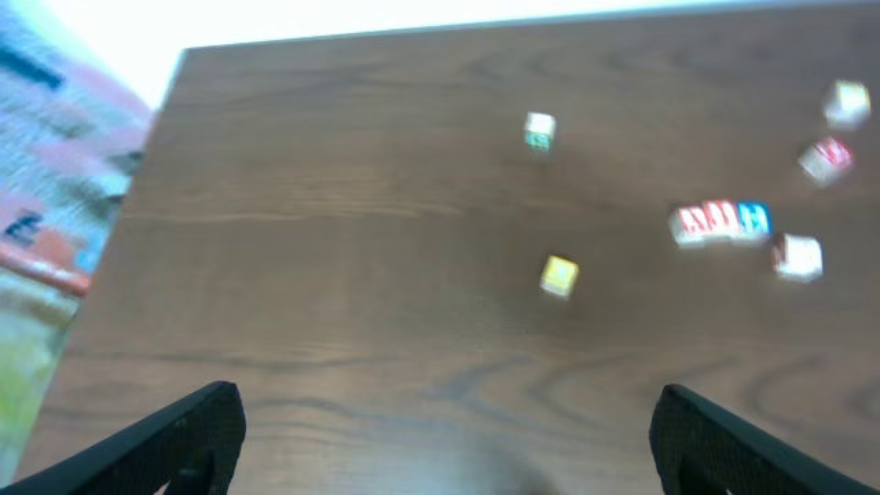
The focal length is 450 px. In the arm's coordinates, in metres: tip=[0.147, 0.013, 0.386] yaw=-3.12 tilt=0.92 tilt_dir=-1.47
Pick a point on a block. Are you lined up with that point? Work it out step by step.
Block: pixel (560, 270)
Where the gripper would land if it went straight down: (484, 454)
Offset right in the image ≈ 0.091 m
Offset up in the image ≈ 0.185 m
Image right, in the arm's axes = (cos(yaw), sin(yaw)) = (cos(-3.12), sin(-3.12)) = (-1.000, -0.022)
Image up, in the arm's axes = (-sin(yaw), cos(yaw)) = (0.022, -1.000)
Move = offset right × image right + offset up × image up = 0.091 × (-1.000, -0.022) + 0.185 × (0.022, -1.000) = (-0.087, -0.187) m
New position = tip + move = (0.147, 0.013) + (-0.087, -0.187) = (0.060, -0.174) m
Length of the move = √((-0.087)² + (-0.187)²) = 0.206 m
Lined up (within 0.02 m)? 0.206 ≥ 0.02, so no
